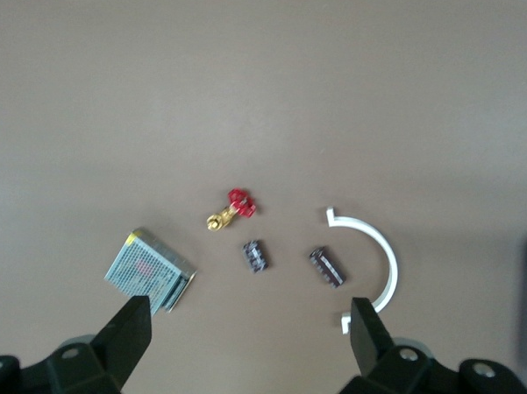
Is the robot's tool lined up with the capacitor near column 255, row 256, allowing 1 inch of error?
no
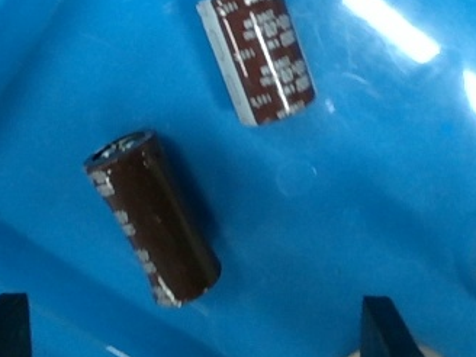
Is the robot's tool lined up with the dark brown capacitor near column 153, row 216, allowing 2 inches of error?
yes
